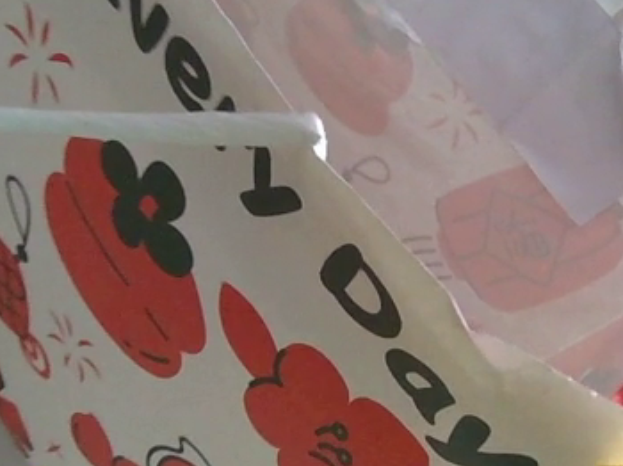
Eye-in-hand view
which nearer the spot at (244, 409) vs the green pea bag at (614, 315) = Not in this picture
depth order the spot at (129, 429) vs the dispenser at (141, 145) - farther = No dispenser visible
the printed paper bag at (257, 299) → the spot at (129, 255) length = 4.0 centimeters
